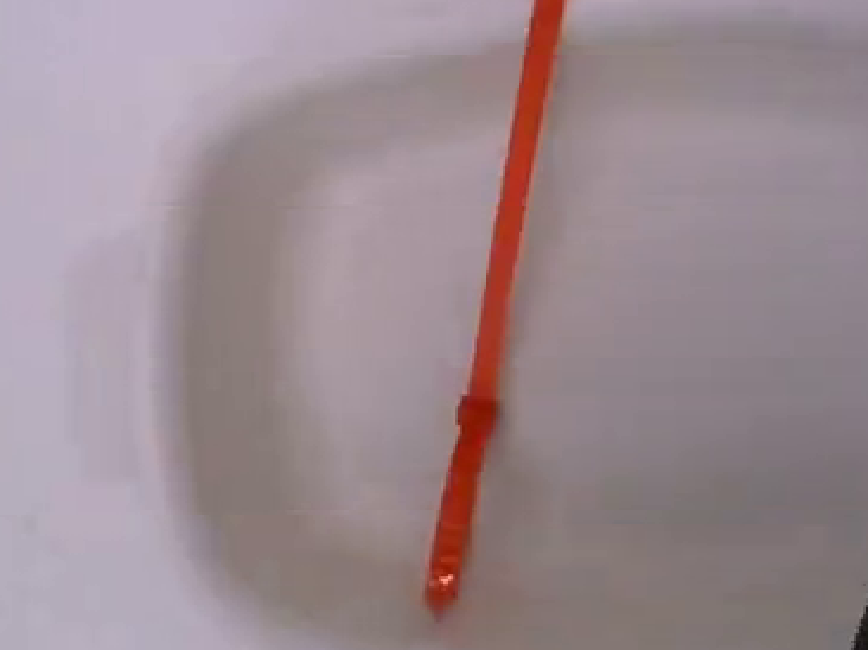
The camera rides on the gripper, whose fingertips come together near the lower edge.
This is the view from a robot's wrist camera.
- end effector to the strap axial (metres): 0.127
- the strap left-right relation to gripper: right
